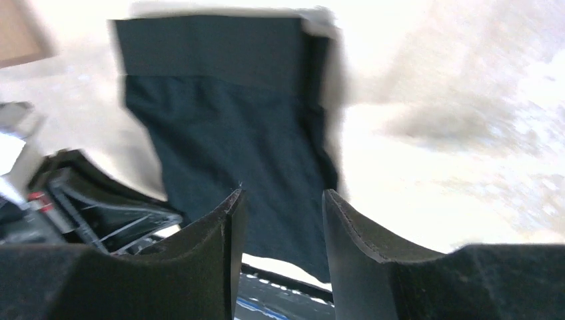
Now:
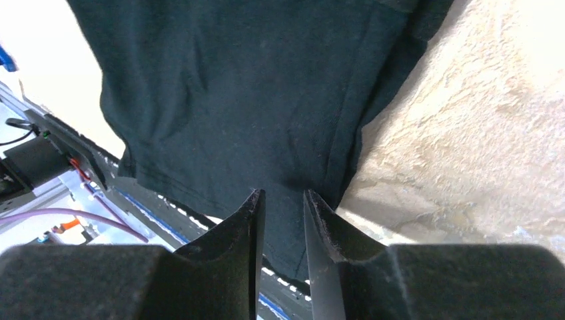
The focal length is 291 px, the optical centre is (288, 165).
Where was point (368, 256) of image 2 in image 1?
on the gripper
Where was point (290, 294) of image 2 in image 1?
[283, 294]
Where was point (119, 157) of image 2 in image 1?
hidden
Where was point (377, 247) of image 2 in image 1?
on the gripper
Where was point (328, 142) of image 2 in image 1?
moved
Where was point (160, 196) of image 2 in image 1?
hidden
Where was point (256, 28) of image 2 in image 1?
[208, 120]
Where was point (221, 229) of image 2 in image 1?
on the gripper
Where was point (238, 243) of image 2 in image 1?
on the gripper
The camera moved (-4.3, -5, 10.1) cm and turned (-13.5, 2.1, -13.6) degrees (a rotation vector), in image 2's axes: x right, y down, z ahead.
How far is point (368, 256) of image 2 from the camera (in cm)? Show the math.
Match in image 1: it moves with the camera, so can't triangulate
Estimated depth ≈ 7.0 cm
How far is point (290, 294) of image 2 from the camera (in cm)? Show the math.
Match in image 1: (283, 294)
Lens distortion: small
Corrected for the turn = (283, 294) rotated by (13.5, -2.1, 13.6) degrees = (253, 214)
Disparity in y = 214 - 294 = -80 px
Pixels from centre = 214 - 165 = 49 px
Depth = (focal length × move down - pixels from centre × move ahead) / disparity = (291 × (-5) - 49 × 10.1) / (-80) = (-1455 - 494.9) / (-80) = -1949.9 / (-80) = 24.4 cm
